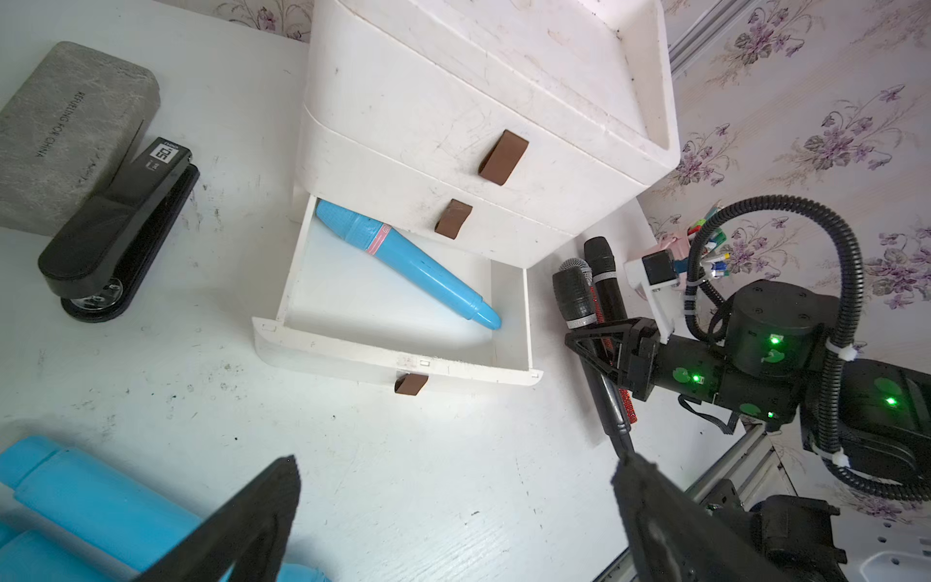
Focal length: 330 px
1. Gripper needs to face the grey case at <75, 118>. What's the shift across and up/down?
0.306 m to the left; 0.083 m up
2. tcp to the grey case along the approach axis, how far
0.226 m
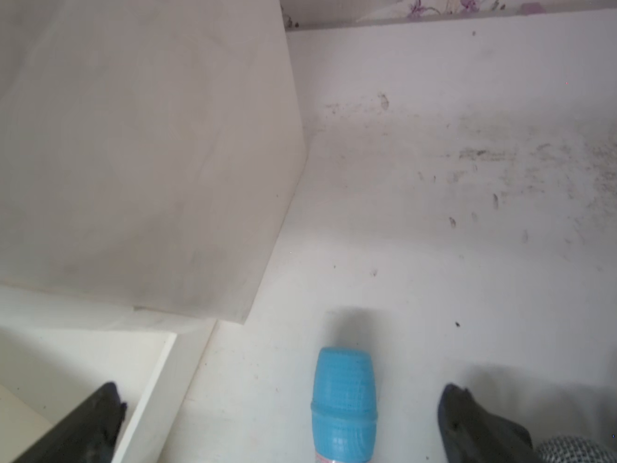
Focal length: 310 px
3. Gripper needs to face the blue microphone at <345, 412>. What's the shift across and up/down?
0.043 m to the right; 0.102 m down
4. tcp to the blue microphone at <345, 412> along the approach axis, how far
0.066 m
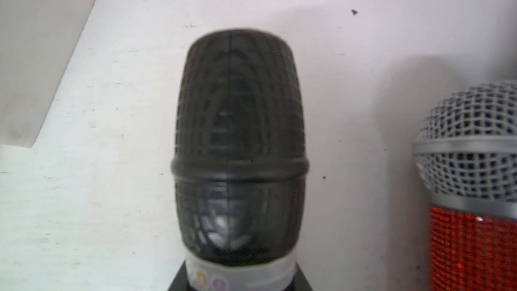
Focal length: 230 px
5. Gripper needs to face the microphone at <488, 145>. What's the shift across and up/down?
0.083 m to the right; 0.053 m up
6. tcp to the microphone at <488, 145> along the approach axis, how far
0.005 m
